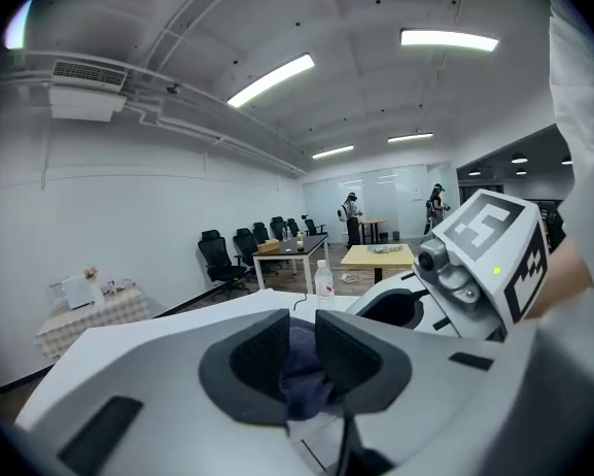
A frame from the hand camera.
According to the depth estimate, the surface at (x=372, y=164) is 4.40 m from the camera.
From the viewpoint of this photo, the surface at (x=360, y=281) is 2.33 m away.
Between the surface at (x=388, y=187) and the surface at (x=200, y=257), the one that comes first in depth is the surface at (x=200, y=257).
